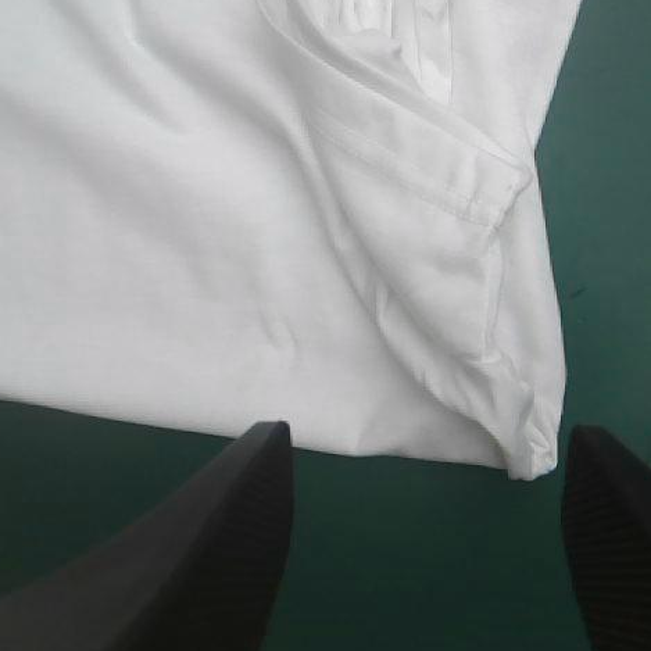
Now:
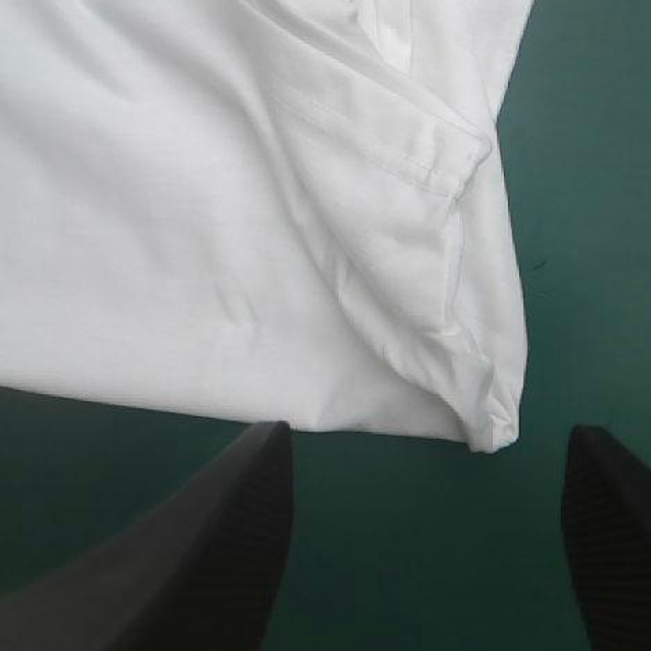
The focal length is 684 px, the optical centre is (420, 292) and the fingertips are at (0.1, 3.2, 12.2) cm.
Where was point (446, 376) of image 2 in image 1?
[486, 403]
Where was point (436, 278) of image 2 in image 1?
[476, 306]
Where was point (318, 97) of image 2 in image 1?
[362, 130]
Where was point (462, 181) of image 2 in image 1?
[502, 210]
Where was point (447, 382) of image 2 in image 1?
[487, 408]
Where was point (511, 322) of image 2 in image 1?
[550, 349]
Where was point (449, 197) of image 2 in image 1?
[489, 227]
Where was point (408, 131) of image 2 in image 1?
[450, 162]
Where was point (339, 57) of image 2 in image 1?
[382, 91]
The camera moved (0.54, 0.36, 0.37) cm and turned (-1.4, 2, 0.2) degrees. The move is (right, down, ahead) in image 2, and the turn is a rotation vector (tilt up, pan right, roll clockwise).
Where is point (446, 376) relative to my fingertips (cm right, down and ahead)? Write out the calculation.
Same point in image 1: (486, 403)
Lens distortion: small
With the camera's turn undone = (486, 403) rotated by (1.4, -2, -0.2) degrees = (462, 385)
Parallax in x = 462 - 446 = 16 px
Pixels from centre = 462 - 420 = 42 px
Depth = (focal length * move right - pixels from centre * move ahead) / parallax = (684 * 0.54 - 42 * 0.37) / 16 = (369.36 - 15.54) / 16 = 353.82 / 16 = 22.1 cm
Right of the camera = (x - centre x) * depth / focal length = (446 - 420) * 22.1 / 684 = 0.8 cm
Down from the camera = (y - centre y) * depth / focal length = (376 - 292) * 22.1 / 684 = 2.7 cm
Offset = (right, down, depth) - fingertips = (0.8, 2.7, 22.1) - (0.1, 3.2, 12.2) = (0.7, -0.5, 9.9) cm
Is that point where the fingertips would close? no
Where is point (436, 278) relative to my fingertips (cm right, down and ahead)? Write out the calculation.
Same point in image 1: (476, 306)
Lens distortion: small
With the camera's turn undone = (476, 306) rotated by (1.4, -2, -0.2) degrees = (452, 289)
Parallax in x = 452 - 436 = 16 px
Pixels from centre = 452 - 420 = 32 px
Depth = (focal length * move right - pixels from centre * move ahead) / parallax = (684 * 0.54 - 32 * 0.37) / 16 = (369.36 - 11.84) / 16 = 357.52 / 16 = 22.3 cm
Right of the camera = (x - centre x) * depth / focal length = (436 - 420) * 22.3 / 684 = 0.5 cm
Down from the camera = (y - centre y) * depth / focal length = (278 - 292) * 22.3 / 684 = -0.5 cm
Offset = (right, down, depth) - fingertips = (0.5, -0.5, 22.3) - (0.1, 3.2, 12.2) = (0.4, -3.7, 10.1) cm
Is that point where the fingertips would close? no
